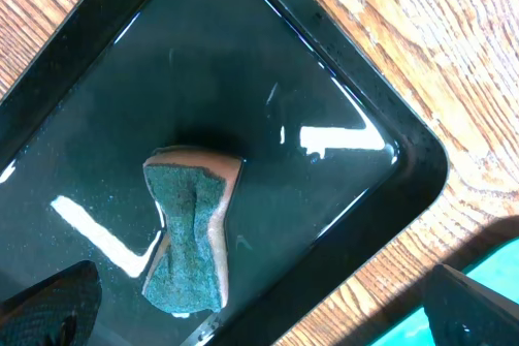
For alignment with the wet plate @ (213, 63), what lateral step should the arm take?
1.1 in left.
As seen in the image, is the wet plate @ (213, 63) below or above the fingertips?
Above.
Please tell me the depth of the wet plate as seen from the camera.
7.3 in.
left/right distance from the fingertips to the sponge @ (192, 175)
1.4 in left.
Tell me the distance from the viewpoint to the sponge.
6.7 in.
